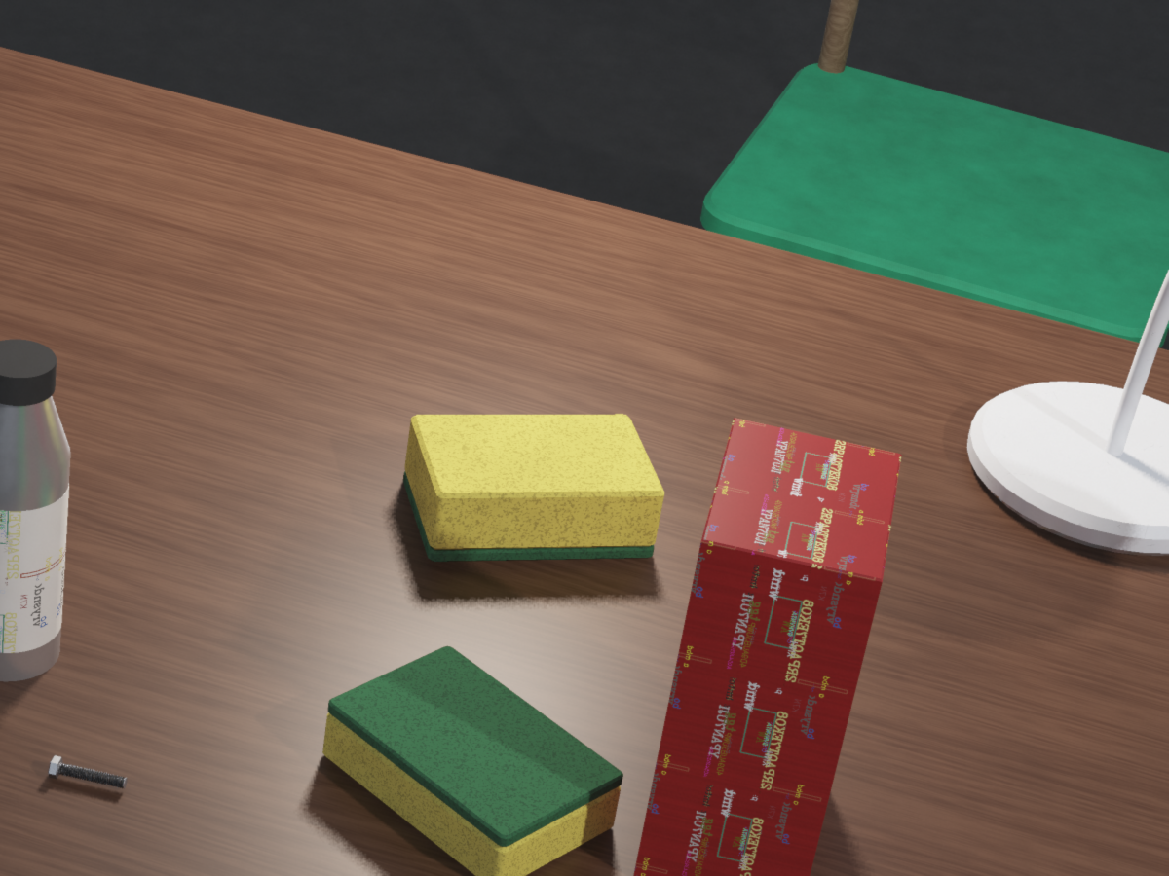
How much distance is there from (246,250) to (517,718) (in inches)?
17.92

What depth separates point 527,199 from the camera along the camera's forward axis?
158.2 cm

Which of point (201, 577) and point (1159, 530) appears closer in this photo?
point (201, 577)

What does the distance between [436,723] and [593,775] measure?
0.068m

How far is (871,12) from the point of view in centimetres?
420.1

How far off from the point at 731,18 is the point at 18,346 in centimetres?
310.7

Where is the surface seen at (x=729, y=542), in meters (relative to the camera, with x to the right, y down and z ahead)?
(0.053, 0.039, 0.998)

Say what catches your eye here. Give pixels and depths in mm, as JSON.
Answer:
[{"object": "sponge", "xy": [531, 487], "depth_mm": 1247}]

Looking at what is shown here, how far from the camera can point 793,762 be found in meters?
1.040

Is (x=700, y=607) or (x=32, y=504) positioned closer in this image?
(x=700, y=607)

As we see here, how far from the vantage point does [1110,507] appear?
1346 millimetres

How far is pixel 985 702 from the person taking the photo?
4.003 feet

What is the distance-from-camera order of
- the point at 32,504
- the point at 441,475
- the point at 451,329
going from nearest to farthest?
the point at 32,504 < the point at 441,475 < the point at 451,329

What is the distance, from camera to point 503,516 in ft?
4.086

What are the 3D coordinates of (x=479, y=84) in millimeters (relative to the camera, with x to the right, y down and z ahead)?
(-145, -492, 3760)

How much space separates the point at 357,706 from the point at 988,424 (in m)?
0.437

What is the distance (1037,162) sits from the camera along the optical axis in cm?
268.2

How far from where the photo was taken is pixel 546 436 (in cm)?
128.7
